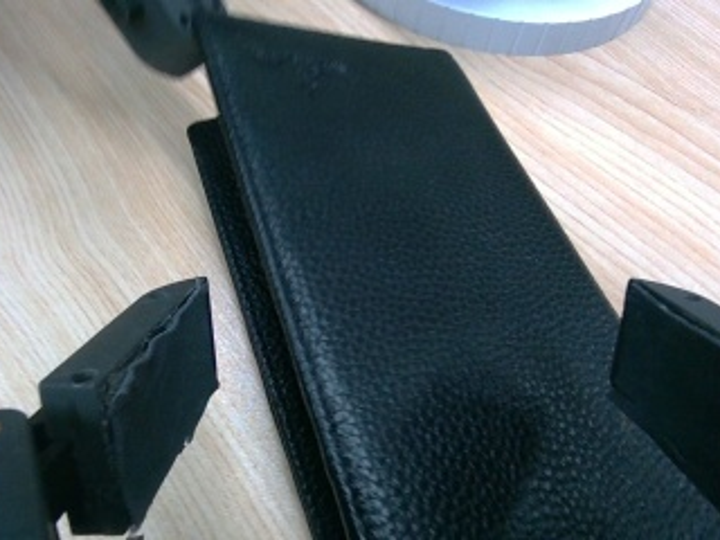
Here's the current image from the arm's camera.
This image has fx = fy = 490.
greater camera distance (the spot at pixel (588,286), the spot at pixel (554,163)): the spot at pixel (554,163)
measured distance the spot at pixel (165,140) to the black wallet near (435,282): 11 centimetres
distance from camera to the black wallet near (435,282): 10 centimetres
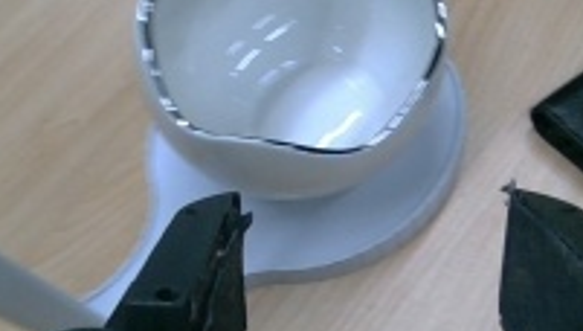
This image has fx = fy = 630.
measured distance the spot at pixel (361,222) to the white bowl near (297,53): 10 centimetres
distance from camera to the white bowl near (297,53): 34 centimetres
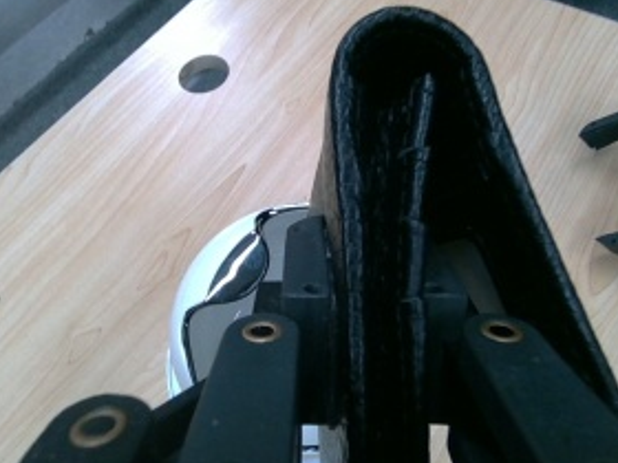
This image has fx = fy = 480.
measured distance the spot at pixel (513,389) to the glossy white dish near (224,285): 18 centimetres
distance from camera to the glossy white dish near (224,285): 23 centimetres
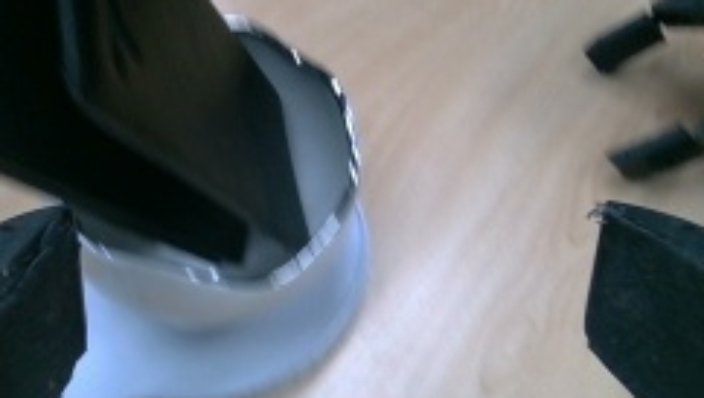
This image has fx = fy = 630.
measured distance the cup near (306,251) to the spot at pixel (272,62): 10 centimetres
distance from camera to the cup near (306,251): 25 centimetres
